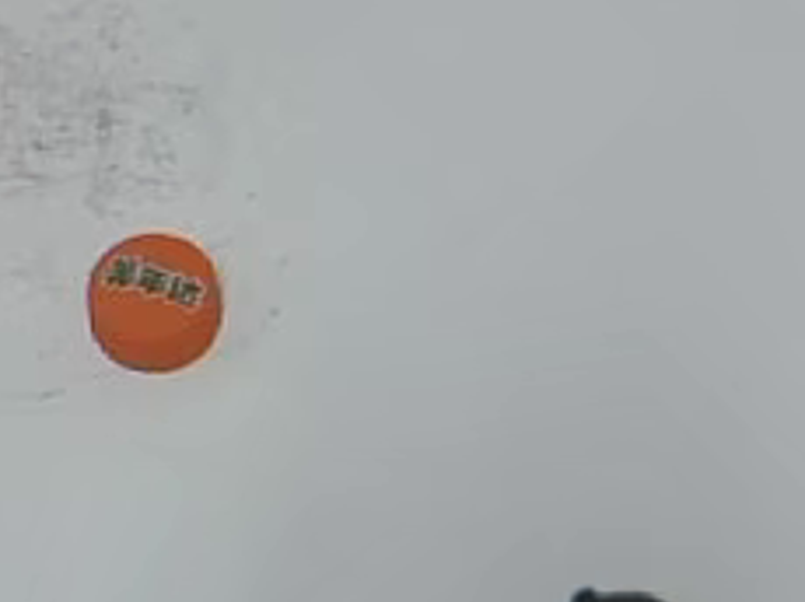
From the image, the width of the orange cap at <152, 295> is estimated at 2.8 centimetres.
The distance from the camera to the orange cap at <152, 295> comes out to 36.1 centimetres.
